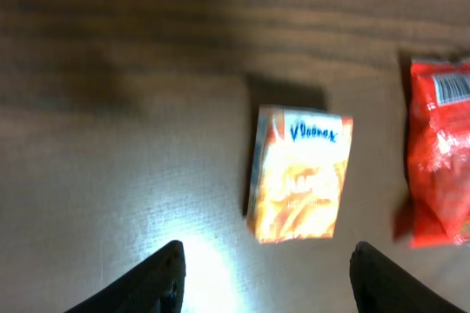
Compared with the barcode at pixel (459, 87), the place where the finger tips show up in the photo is lower.
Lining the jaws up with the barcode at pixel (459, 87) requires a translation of 13.2 centimeters to the right and 3.1 centimeters up.
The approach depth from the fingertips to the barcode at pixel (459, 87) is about 12.0 centimeters.
